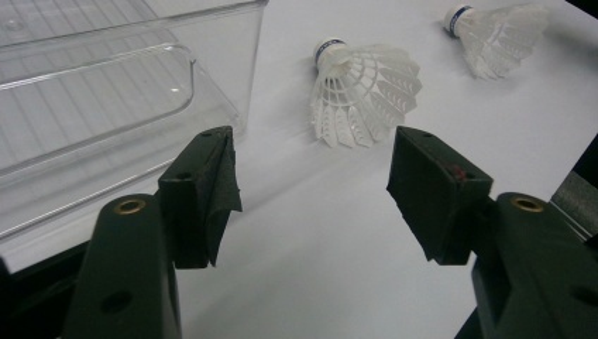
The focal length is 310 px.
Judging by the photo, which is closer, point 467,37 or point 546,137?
point 546,137

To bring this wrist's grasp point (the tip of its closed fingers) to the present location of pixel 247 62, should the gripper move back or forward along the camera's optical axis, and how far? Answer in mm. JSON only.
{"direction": "forward", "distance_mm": 25}

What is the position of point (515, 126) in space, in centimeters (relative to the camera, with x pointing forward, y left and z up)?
(24.6, -17.5, 3.5)

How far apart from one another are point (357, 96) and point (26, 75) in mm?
178

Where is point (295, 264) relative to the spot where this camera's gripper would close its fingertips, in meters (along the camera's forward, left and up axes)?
(0.037, 0.007, -0.049)

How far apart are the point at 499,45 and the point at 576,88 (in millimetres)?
109

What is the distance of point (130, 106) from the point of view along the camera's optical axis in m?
0.166

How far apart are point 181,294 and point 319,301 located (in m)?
0.060

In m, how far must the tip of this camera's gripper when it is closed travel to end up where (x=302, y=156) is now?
0.073

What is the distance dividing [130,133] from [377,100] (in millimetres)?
151

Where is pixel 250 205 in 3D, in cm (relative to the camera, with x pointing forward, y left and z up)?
(15.6, 2.5, -1.8)

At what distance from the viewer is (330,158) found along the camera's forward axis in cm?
18.5

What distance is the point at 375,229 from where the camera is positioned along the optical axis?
165 millimetres

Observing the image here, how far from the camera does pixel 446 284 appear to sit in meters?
0.157

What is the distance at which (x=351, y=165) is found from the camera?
0.607ft

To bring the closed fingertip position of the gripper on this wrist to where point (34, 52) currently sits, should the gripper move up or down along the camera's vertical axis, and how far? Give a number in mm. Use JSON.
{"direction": "up", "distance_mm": 26}

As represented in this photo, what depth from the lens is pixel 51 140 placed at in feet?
0.480

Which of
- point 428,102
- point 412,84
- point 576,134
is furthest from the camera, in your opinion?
point 576,134

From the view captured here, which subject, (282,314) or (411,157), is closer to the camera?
(411,157)

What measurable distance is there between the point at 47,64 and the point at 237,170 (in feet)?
0.310

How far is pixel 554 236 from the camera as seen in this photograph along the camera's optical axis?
64 millimetres

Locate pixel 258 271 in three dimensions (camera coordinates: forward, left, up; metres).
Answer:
(0.139, 0.018, -0.046)

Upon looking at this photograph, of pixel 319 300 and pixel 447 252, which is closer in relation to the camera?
pixel 447 252

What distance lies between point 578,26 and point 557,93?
0.663ft

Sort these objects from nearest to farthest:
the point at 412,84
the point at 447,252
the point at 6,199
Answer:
1. the point at 447,252
2. the point at 6,199
3. the point at 412,84

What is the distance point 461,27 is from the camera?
0.929ft

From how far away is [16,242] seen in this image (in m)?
0.123
